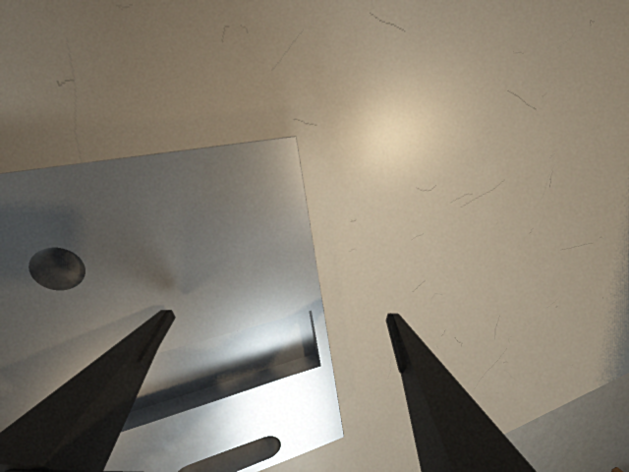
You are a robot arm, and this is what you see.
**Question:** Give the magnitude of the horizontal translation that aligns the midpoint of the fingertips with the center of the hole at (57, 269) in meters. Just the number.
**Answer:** 0.09

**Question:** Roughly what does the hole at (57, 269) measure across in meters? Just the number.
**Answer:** 0.02

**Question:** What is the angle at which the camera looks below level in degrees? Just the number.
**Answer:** 71

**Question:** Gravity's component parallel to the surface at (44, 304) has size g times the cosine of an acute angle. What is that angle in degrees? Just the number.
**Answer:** 90

